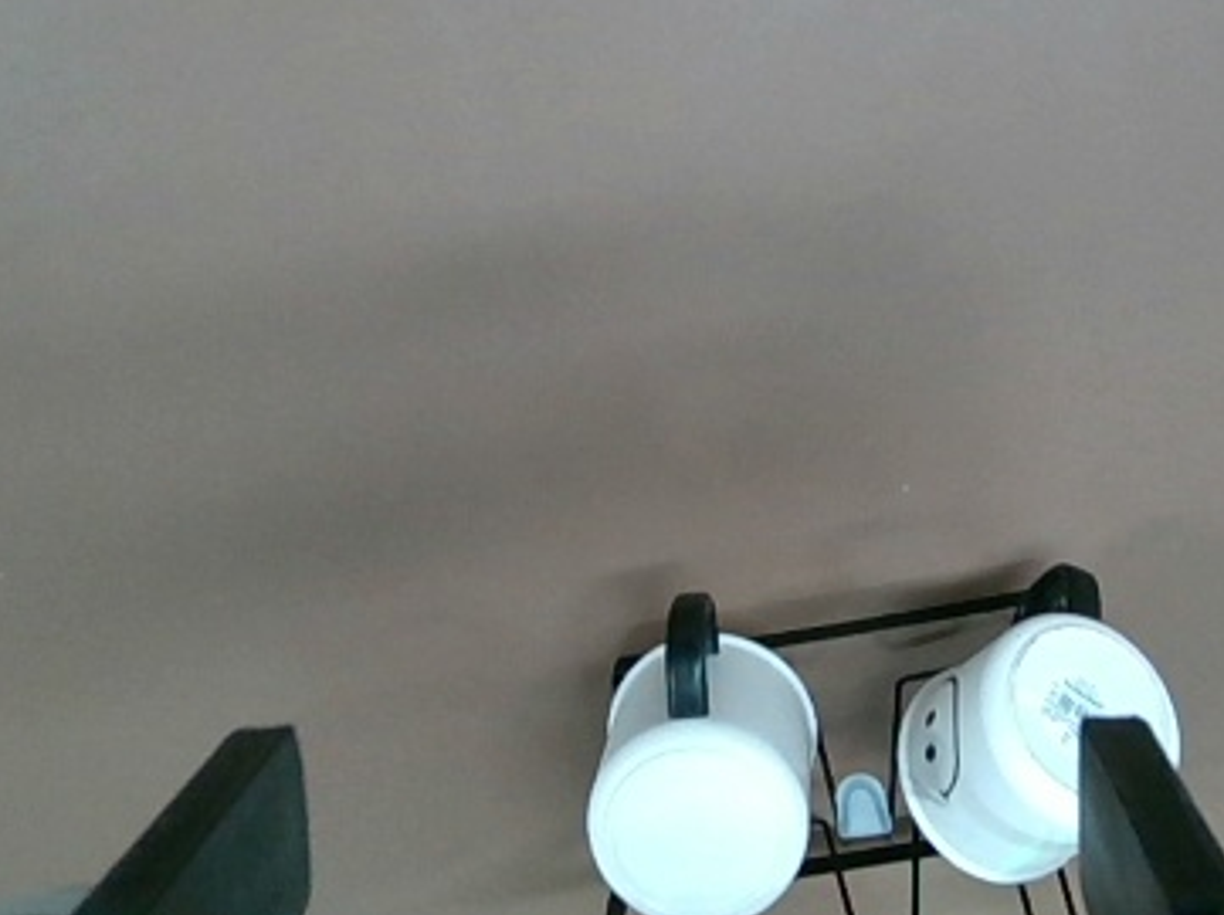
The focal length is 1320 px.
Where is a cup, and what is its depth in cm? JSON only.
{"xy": [700, 794], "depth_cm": 49.3}
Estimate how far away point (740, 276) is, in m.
0.618
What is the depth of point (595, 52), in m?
0.597
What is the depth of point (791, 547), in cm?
64.4
